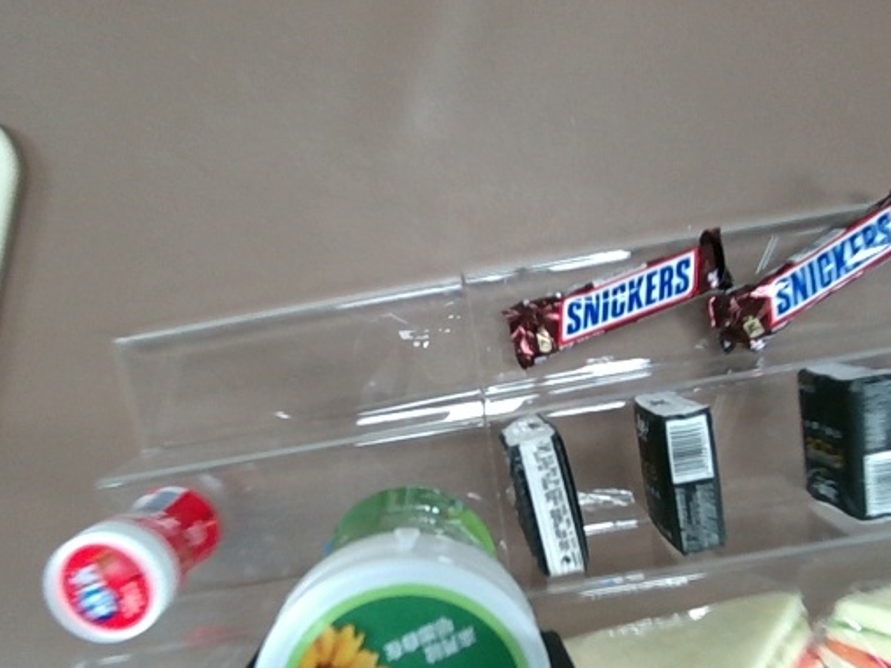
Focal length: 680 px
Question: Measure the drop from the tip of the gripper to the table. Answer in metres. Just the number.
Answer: 0.319

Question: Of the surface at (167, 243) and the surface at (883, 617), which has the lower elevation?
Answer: surface at (167, 243)

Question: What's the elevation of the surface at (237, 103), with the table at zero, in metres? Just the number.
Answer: 0.000

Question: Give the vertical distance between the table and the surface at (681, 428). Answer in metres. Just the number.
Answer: 0.142

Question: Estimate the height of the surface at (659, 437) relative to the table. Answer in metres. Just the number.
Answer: 0.135

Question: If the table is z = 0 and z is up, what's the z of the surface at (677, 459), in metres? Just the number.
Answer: 0.140

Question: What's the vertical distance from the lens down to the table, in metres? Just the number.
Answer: 0.463

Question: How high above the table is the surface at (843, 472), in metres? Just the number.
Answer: 0.126

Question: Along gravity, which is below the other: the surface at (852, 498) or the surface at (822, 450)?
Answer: surface at (822, 450)

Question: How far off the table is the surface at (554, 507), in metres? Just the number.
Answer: 0.140

